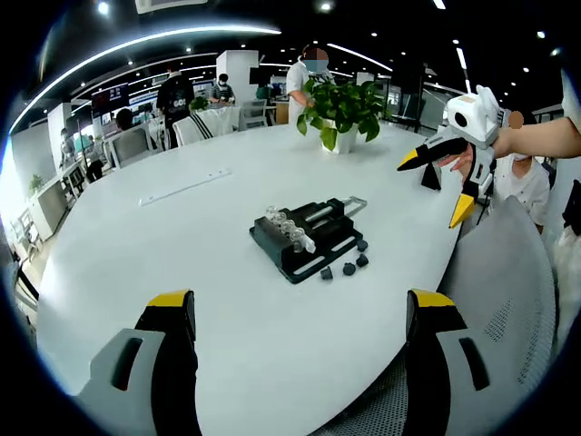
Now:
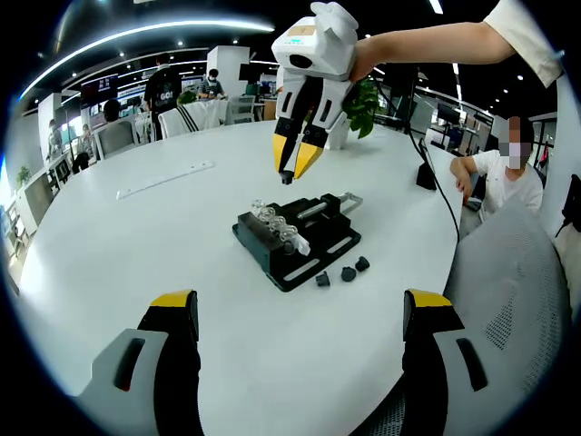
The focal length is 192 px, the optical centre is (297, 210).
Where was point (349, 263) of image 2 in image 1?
[351, 260]
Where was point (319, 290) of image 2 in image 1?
[323, 282]
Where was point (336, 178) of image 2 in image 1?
[343, 182]
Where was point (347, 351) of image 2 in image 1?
[345, 334]
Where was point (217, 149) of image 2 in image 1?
[232, 156]
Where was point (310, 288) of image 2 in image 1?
[316, 281]
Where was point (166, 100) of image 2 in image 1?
[179, 107]
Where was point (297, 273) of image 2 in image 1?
[305, 268]
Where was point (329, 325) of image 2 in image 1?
[331, 312]
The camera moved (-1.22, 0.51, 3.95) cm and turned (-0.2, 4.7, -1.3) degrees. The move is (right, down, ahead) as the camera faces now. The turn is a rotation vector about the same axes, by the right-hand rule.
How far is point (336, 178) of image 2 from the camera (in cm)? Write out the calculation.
Match in image 1: (343, 182)
Lens distortion: small
With the camera's turn undone = (343, 182) rotated by (0.2, -4.7, 1.3) degrees = (327, 183)
Disparity in x = 327 − 336 = -9 px, too small to triangulate
Depth ≈ 47.9 cm
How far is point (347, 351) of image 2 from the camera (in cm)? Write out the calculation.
Match in image 1: (345, 334)
Lens distortion: too large to triangulate
Depth ≈ 14.7 cm
